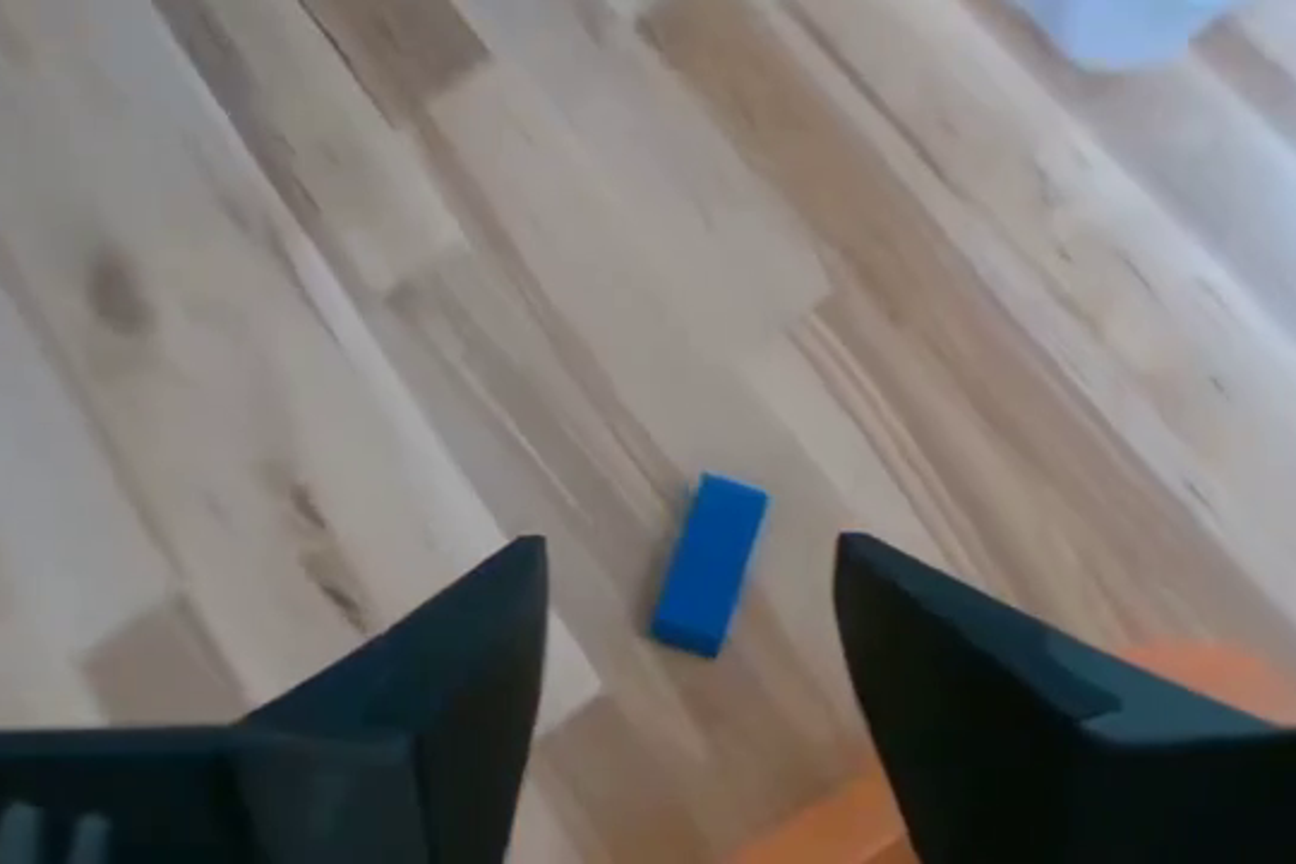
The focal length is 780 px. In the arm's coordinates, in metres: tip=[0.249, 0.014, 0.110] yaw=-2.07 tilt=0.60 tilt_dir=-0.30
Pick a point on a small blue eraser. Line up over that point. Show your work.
Small blue eraser: at (704, 574)
Where the gripper would land: (719, 590)
Error right in the image ≈ -0.003 m
Error up in the image ≈ 0.004 m
Image right, in the arm's axes = (cos(yaw), sin(yaw)) = (cos(-2.07), sin(-2.07)) = (-0.479, -0.878)
Image up, in the arm's axes = (-sin(yaw), cos(yaw)) = (0.878, -0.479)
Move = error right × image right + error up × image up = -0.003 × (-0.479, -0.878) + 0.004 × (0.878, -0.479) = (0.005, 0.001) m
Goal = tip + move = (0.249, 0.014) + (0.005, 0.001) = (0.254, 0.015) m
Distance to move = √(0.005² + 0.001²) = 0.005 m
Lined up before moving (within 0.02 m)? 0.005 < 0.02, so yes
